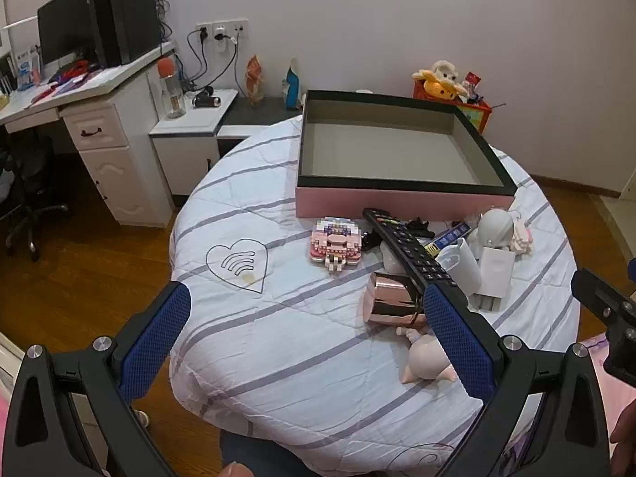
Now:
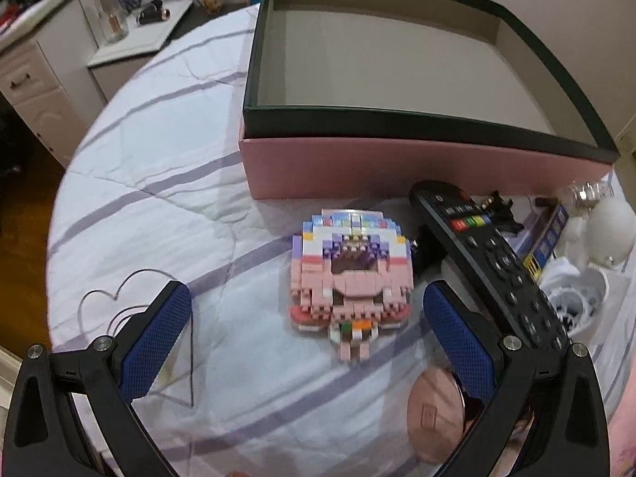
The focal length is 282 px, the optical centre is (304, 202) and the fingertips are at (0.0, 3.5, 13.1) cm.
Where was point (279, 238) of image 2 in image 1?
[308, 230]
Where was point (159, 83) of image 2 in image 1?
[246, 161]
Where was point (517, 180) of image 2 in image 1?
[438, 210]
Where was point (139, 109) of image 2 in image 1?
[238, 173]
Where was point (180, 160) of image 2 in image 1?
[262, 198]
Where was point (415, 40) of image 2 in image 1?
[392, 141]
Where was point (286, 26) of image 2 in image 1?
[314, 133]
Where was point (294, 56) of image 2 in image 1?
[318, 152]
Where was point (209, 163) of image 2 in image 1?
[277, 201]
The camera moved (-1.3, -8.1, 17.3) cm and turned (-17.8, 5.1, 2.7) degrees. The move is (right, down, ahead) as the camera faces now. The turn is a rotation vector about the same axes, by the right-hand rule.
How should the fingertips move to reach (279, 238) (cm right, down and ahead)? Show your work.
In image 1: (308, 230)
Lens distortion: small
Corrected for the turn = (308, 230) rotated by (17.8, -5.1, -2.7) degrees = (282, 142)
Parallax in y = 142 - 238 = -96 px
Pixels from centre = 142 - 202 = -60 px
Depth = (focal length × move down - pixels from centre × move ahead) / parallax = (282 × (-8.1) - (-60) × 17.3) / (-96) = (-2284.2 - (-1038)) / (-96) = -1246.2 / (-96) = 13.0 cm
Right of the camera = (x - centre x) × depth / focal length = (279 - 304) × 13.0 / 282 = -1.2 cm
Down from the camera = (y - centre y) × depth / focal length = (238 - 202) × 13.0 / 282 = 1.7 cm
From the fingertips = (right, down, depth) - fingertips = (-1.2, 1.7, 13.0) - (0.0, 3.5, 13.1) = (-1.2, -1.8, -0.1) cm
If I closed now, would that point be between the fingertips? maybe
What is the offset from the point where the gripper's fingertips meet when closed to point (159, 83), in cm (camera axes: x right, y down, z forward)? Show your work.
In image 1: (246, 161)
Lens distortion: too large to triangulate
Estimated depth ≈ 17.8 cm
Right of the camera ≈ -10.9 cm
Down from the camera ≈ -8.9 cm
From the fingertips = (right, down, depth) - fingertips = (-10.9, -8.9, 17.8) - (0.0, 3.5, 13.1) = (-10.9, -12.4, 4.7) cm
If I closed now, would that point be between the fingertips? no
